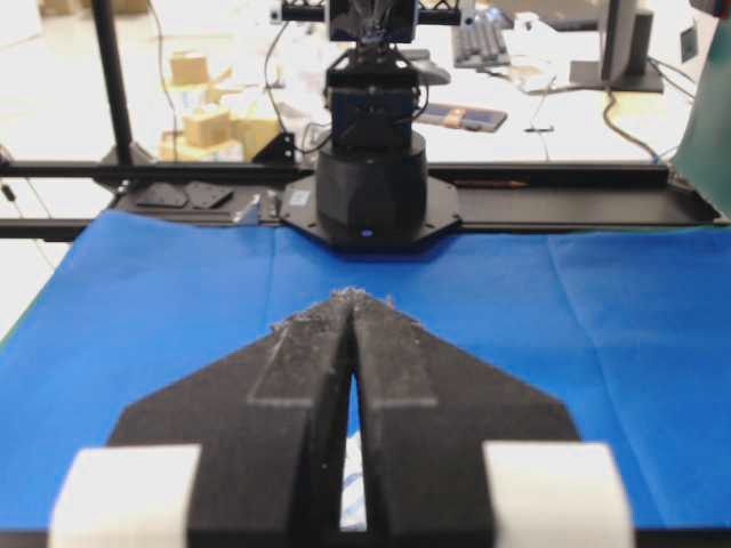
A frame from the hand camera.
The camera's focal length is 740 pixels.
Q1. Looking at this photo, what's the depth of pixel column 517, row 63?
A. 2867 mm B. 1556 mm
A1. B.

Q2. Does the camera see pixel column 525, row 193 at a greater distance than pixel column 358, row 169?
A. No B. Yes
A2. B.

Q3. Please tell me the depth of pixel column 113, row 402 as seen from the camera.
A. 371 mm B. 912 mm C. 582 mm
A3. C.

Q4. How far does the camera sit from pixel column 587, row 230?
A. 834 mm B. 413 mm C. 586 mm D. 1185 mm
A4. A.

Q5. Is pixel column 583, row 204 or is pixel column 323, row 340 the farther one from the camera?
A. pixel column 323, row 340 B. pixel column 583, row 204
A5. B.

